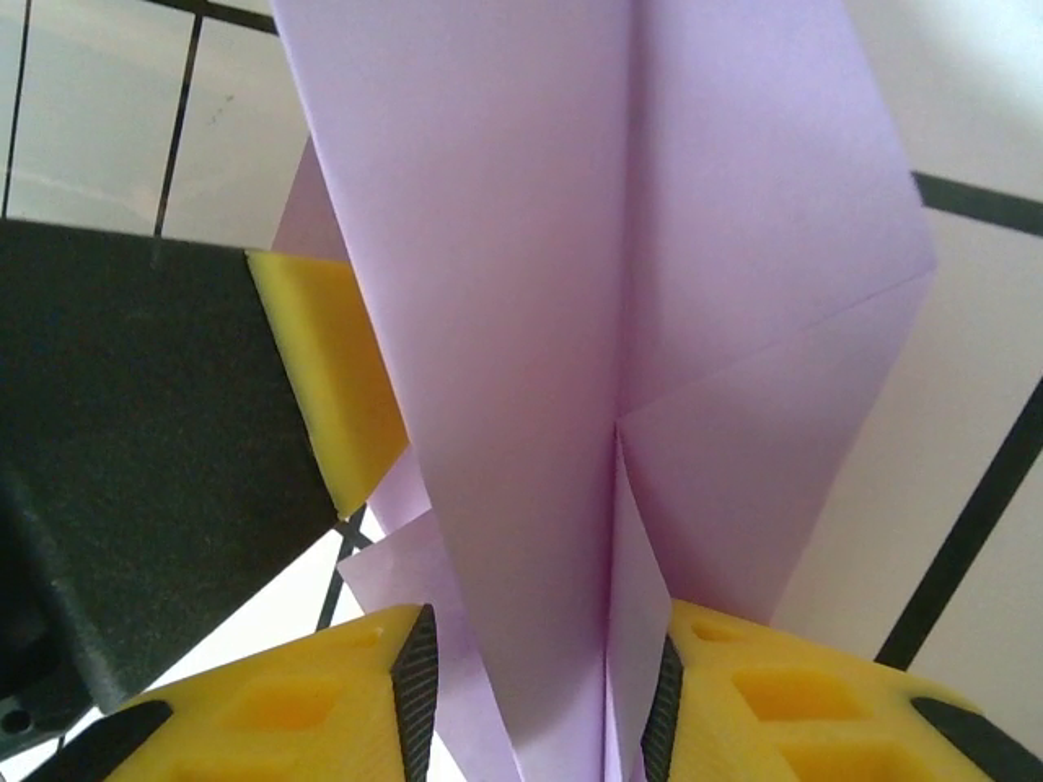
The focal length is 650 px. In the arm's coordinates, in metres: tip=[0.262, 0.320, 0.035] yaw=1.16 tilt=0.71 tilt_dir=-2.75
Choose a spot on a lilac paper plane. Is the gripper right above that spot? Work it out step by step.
Lilac paper plane: at (636, 235)
Spot straight below the gripper: (558, 621)
Offset right in the picture ≈ 0.013 m
Offset up in the picture ≈ 0.058 m
Picture right, in the arm's axes = (cos(yaw), sin(yaw)) = (cos(1.16), sin(1.16)) = (0.399, 0.917)
Picture up, in the arm's axes = (-sin(yaw), cos(yaw)) = (-0.917, 0.399)
Move = offset right × picture right + offset up × picture up = 0.013 × (0.399, 0.917) + 0.058 × (-0.917, 0.399) = (-0.048, 0.035) m
Goal = tip + move = (0.262, 0.320) + (-0.048, 0.035) = (0.214, 0.355) m
Distance to move = √((-0.048)² + 0.035²) = 0.059 m
Lined up (within 0.02 m)? 0.059 ≥ 0.02, so no
